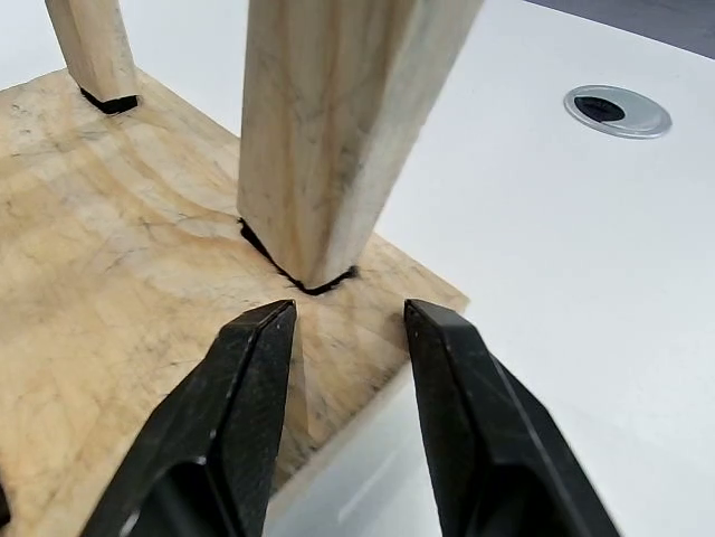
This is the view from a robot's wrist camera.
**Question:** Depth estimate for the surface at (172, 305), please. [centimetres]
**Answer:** In this image, the depth of the surface at (172, 305) is roughly 10.6cm.

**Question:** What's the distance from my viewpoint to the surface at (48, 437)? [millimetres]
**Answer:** The estimated depth of the surface at (48, 437) from the camera is 84mm.

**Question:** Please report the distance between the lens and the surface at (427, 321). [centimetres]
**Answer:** The camera sees the surface at (427, 321) at a depth of 8.0cm.

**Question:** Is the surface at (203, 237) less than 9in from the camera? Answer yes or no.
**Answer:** yes

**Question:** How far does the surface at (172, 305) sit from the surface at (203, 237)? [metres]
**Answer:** The straight-line distance between the surface at (203, 237) and the surface at (172, 305) is 0.030m.

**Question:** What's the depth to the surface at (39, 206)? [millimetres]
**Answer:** From where the picture was taken, the surface at (39, 206) is about 133mm away.

